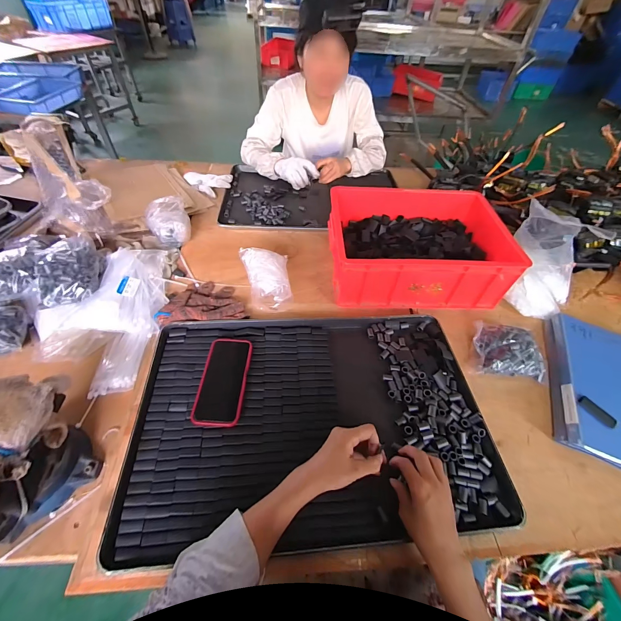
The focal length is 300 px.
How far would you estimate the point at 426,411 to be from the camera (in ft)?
1.738

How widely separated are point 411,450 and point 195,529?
333 millimetres

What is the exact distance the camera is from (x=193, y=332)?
2.029 ft

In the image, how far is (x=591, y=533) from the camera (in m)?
0.451

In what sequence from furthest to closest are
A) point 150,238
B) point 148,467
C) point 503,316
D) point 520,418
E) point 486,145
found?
point 486,145 > point 150,238 > point 503,316 > point 520,418 > point 148,467

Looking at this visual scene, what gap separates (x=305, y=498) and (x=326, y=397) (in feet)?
0.597

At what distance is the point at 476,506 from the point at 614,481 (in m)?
0.265

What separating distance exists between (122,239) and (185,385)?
51.2 cm

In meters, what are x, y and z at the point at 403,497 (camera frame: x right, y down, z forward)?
(0.138, 0.279, 0.442)

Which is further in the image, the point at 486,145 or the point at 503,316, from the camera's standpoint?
the point at 486,145

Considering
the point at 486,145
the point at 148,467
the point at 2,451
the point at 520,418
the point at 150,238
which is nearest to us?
the point at 2,451

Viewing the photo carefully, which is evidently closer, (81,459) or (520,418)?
(81,459)

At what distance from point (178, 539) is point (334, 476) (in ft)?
0.749

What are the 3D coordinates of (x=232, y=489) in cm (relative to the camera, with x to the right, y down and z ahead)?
(-11.8, 27.0, 44.8)

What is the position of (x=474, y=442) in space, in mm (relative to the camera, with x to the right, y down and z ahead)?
(278, 224, 504)

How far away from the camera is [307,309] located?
696mm

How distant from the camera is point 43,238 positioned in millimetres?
778

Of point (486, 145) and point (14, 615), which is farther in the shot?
point (486, 145)

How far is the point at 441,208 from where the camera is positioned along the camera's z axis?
81.7 cm

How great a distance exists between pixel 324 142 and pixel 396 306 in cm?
80.6

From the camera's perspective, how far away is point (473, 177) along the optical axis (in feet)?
3.064

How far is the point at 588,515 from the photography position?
1.530 ft

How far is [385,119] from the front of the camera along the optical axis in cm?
235.7
